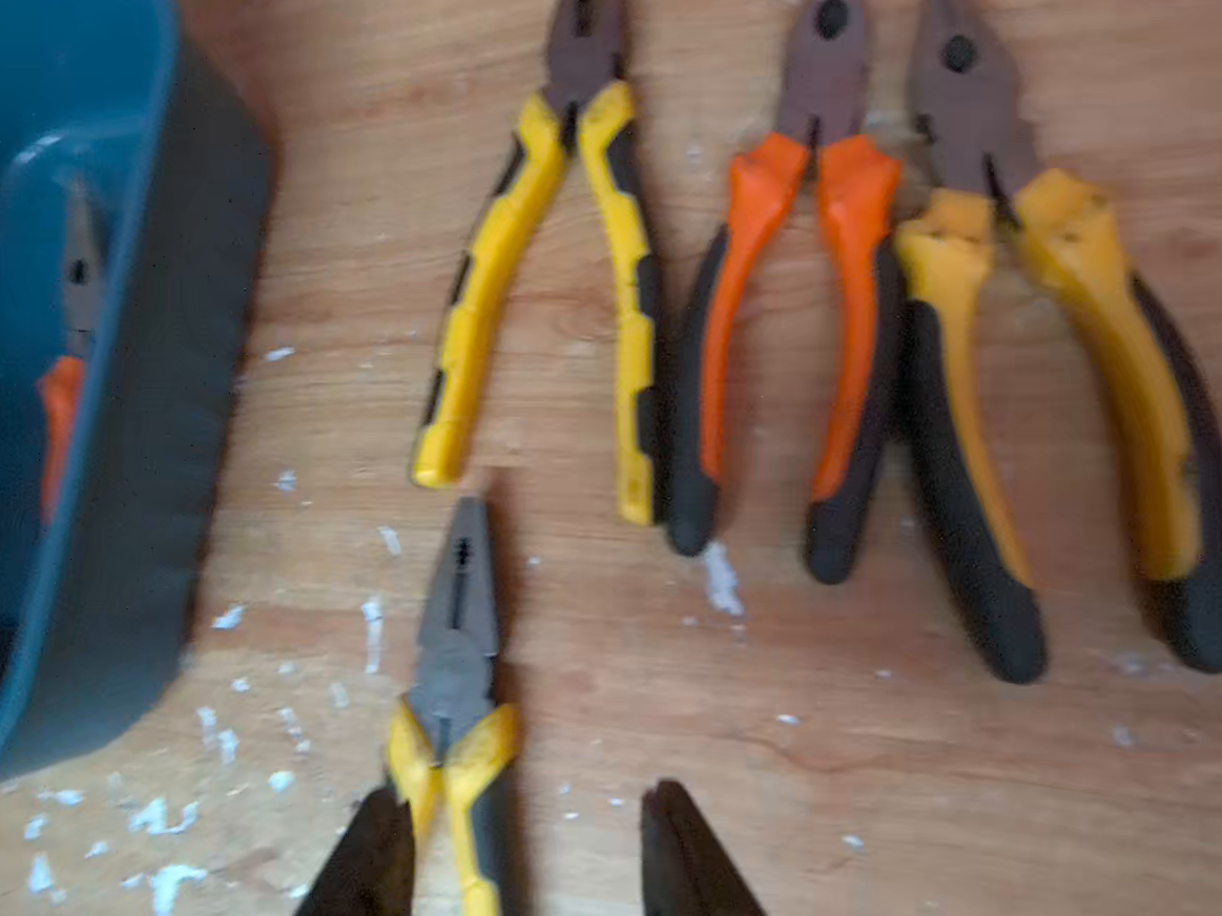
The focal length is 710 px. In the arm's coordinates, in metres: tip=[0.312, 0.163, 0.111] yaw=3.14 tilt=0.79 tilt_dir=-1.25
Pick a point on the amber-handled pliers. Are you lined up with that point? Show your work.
Amber-handled pliers: pixel (996, 185)
Spot straight below the gripper: (642, 736)
Error right in the image ≈ 0.096 m
Error up in the image ≈ 0.125 m
Image right, in the arm's axes = (cos(yaw), sin(yaw)) = (cos(3.14), sin(3.14)) = (-1.000, 0.002)
Image up, in the arm's axes = (-sin(yaw), cos(yaw)) = (-0.002, -1.000)
Move = error right * image right + error up * image up = 0.096 * (-1.000, 0.002) + 0.125 * (-0.002, -1.000) = (-0.096, -0.125) m
Goal = tip + move = (0.312, 0.163) + (-0.096, -0.125) = (0.216, 0.038) m
Distance to move = sqrt((-0.096)^2 + (-0.125)^2) = 0.158 m
Lined up (within 0.02 m)? 0.158 >= 0.02, so no
